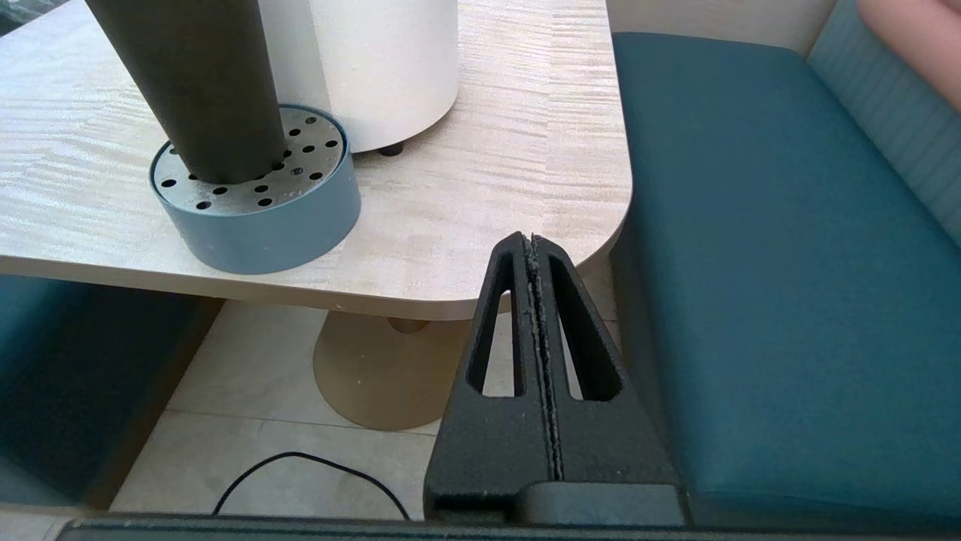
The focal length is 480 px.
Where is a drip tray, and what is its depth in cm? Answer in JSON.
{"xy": [263, 218], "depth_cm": 27.6}
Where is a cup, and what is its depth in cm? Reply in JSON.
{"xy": [195, 83], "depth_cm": 23.9}
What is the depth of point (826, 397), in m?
0.602
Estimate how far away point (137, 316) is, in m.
0.859
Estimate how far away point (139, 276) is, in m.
0.306
